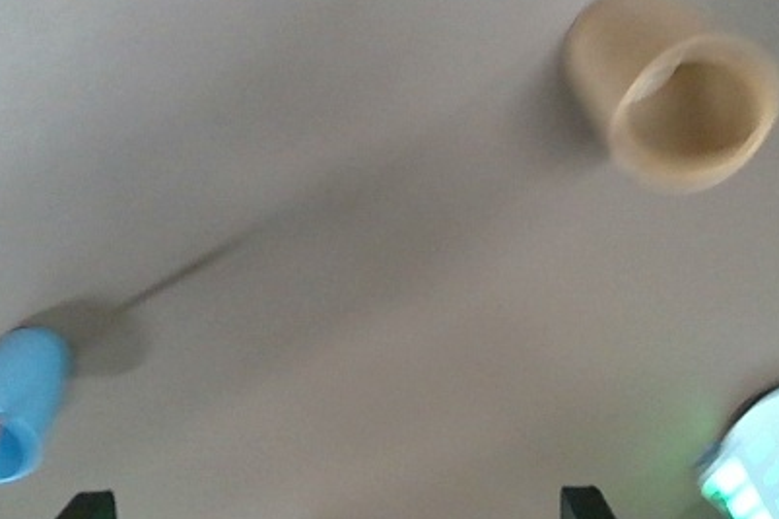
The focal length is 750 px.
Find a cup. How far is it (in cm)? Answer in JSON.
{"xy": [678, 94], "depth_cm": 47.8}
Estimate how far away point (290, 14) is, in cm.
48.4
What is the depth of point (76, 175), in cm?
54.1
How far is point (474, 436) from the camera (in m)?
0.680
